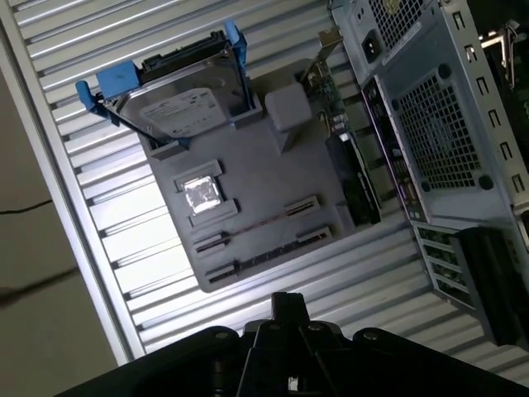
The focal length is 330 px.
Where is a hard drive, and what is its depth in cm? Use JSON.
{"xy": [178, 112], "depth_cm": 28.2}
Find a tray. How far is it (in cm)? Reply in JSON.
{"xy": [264, 183], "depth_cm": 37.0}
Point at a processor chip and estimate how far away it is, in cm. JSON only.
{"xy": [202, 194], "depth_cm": 36.0}
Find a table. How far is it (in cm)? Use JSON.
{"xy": [92, 58], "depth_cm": 37.6}
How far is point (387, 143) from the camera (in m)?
0.351
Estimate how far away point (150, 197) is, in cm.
37.8
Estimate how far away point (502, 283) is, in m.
0.229
